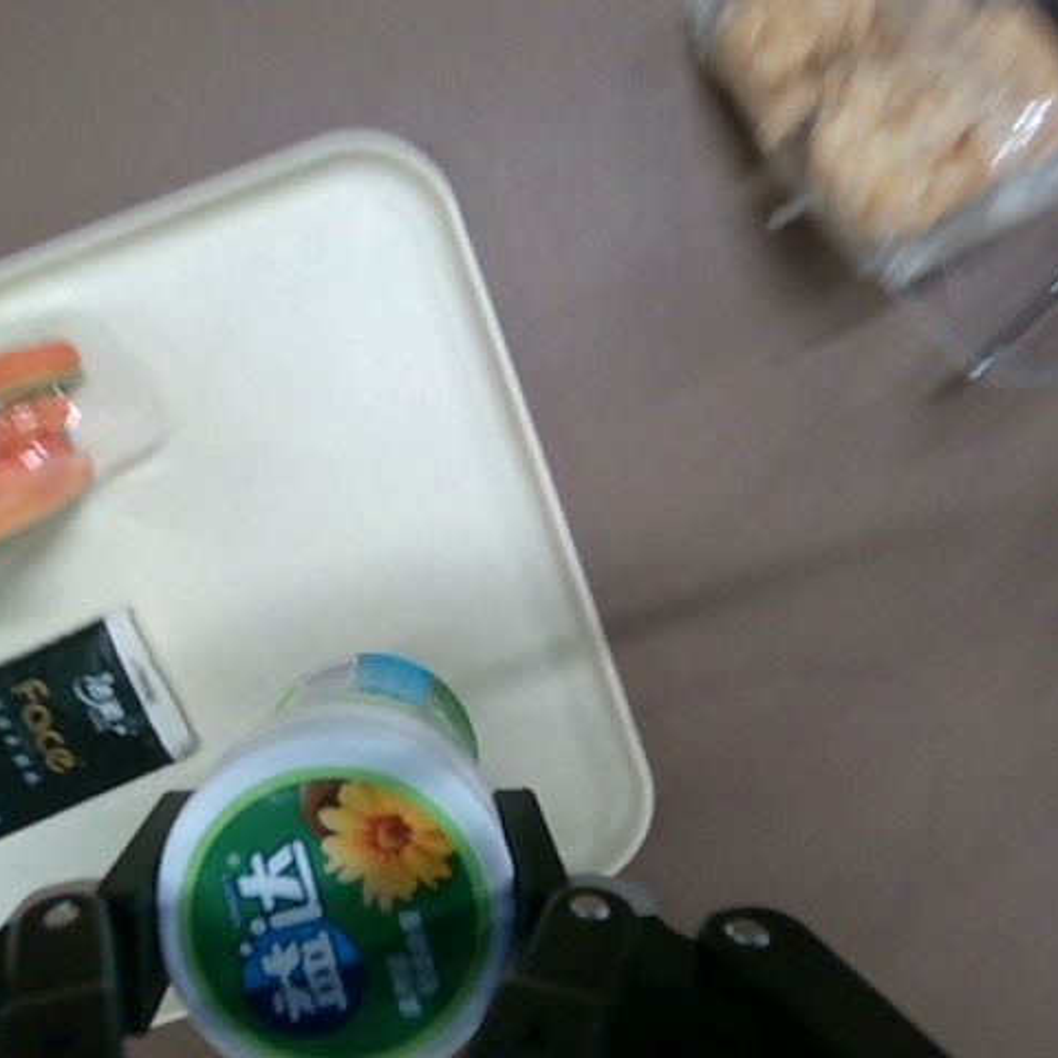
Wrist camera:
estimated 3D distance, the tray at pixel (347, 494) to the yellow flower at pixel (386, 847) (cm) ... 18.0
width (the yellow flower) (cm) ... 1.6
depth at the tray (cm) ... 29.3
